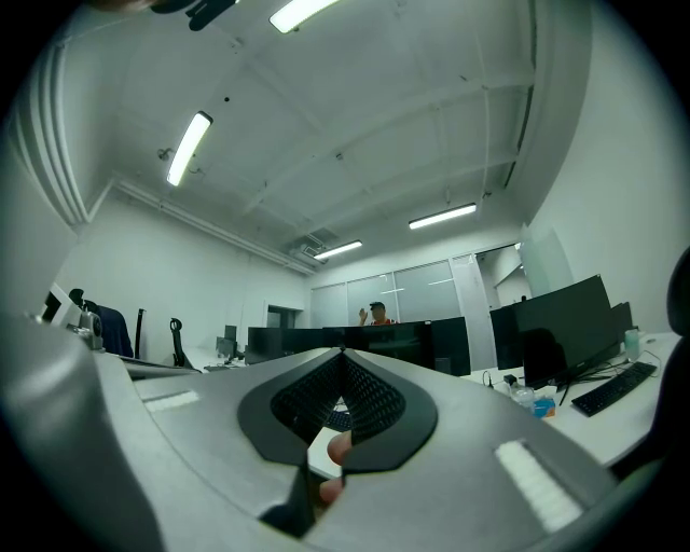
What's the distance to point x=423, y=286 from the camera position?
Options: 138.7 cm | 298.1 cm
298.1 cm
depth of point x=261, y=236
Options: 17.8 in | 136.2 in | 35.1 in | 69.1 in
136.2 in
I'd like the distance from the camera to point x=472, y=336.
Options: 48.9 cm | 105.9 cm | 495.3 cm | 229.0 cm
229.0 cm
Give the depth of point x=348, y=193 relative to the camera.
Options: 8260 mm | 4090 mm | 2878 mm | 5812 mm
2878 mm
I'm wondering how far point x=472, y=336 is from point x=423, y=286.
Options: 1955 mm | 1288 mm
1288 mm
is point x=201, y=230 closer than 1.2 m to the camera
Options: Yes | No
No
